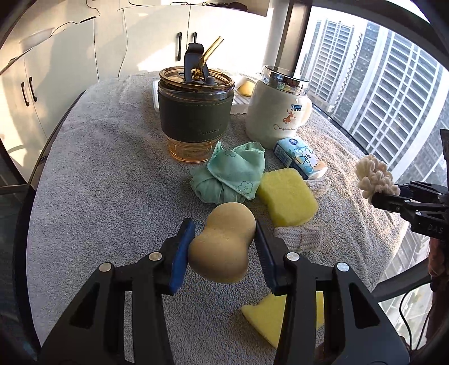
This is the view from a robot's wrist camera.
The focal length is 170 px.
width of the tan peanut-shaped sponge @ (224, 241)?
A) 1 centimetre
B) 6 centimetres
C) 3 centimetres
D) 2 centimetres
C
Range to the yellow block sponge @ (286, 201)?
A) 11 centimetres
B) 27 centimetres
C) 7 centimetres
D) 17 centimetres
D
i need the depth for the cream knitted cloth @ (300, 239)
A) 28 centimetres
B) 4 centimetres
C) 15 centimetres
D) 8 centimetres
C
How far off is the crumpled mint-green cloth @ (233, 175) from whoever took this picture?
A) 16 centimetres
B) 30 centimetres
C) 56 centimetres
A
